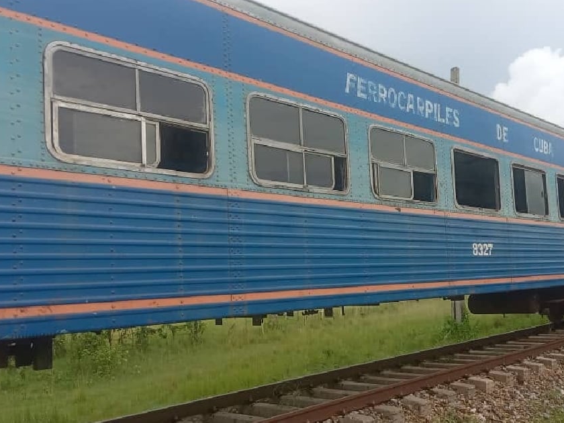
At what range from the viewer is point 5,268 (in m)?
3.41

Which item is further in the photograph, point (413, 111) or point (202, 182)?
point (413, 111)

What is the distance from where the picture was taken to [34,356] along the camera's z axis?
162 inches

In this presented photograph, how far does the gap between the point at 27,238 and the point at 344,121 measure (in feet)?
10.7

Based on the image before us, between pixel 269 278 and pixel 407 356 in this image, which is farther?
pixel 407 356

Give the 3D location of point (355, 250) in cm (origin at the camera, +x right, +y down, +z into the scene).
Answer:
(71, 38, 564)

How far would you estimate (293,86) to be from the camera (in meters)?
5.29

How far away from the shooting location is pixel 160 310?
4132mm

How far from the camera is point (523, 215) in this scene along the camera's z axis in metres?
8.22

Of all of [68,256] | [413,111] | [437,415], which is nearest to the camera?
[68,256]

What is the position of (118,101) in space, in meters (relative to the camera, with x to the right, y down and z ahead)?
(-1.12, -0.76, 4.08)

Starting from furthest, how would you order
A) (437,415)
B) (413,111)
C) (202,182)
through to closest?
(413,111) → (437,415) → (202,182)

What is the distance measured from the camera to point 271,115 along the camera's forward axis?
5.08 meters

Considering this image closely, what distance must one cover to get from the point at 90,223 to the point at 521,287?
633 cm

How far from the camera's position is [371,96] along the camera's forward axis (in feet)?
20.2

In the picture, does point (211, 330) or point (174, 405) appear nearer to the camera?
point (174, 405)

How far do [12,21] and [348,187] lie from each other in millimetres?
3186

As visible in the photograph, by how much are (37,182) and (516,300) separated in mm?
7940

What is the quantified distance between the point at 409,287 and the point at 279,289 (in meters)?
1.93

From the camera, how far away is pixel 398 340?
1080 centimetres

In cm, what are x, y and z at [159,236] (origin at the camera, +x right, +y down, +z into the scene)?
(-86, 17, 415)

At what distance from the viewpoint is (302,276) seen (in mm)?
5126

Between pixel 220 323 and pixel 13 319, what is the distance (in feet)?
7.15
